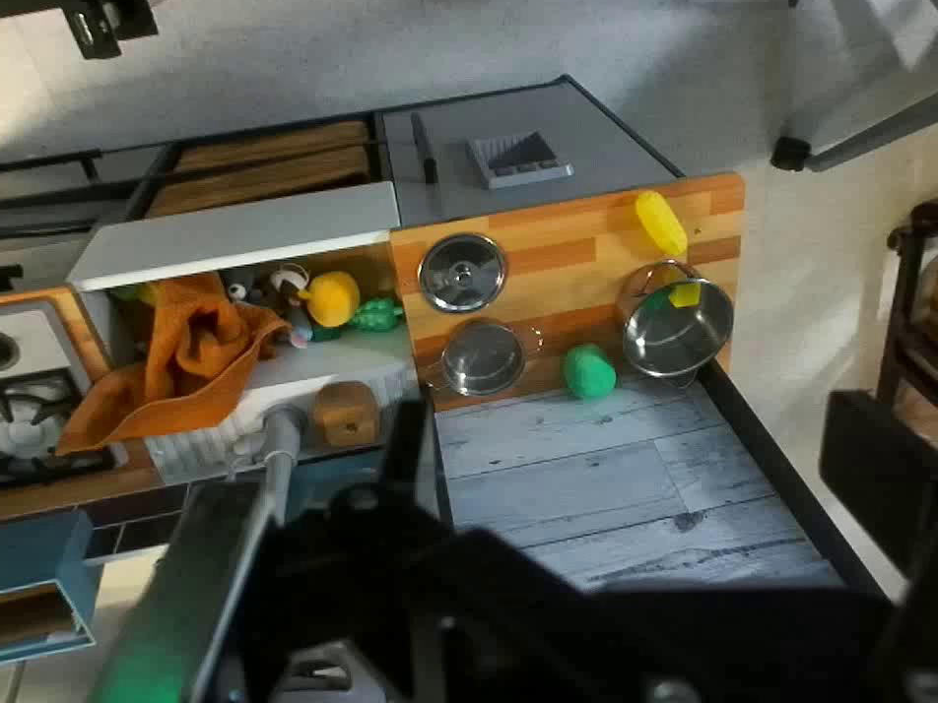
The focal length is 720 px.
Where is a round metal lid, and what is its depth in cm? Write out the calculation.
Pixel: (461, 273)
Edges: (418, 273), (505, 273)
Apparent size = 505 - 418 = 87 px
True size ≈ 9.5 cm
Distance from the camera = focal length · true size / apparent size = 720 · 9.5 / 87 = 78.6 cm
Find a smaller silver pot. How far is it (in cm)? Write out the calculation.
Pixel: (676, 337)
Edges: (623, 324), (732, 310)
Apparent size = √((732 - 623)² + (324 - 310)²) = 110 px
True size ≈ 12.1 cm
Distance from the camera = focal length · true size / apparent size = 720 · 12.1 / 110 = 79.2 cm
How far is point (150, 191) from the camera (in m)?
1.03
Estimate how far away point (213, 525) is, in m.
0.10
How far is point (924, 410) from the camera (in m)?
1.61
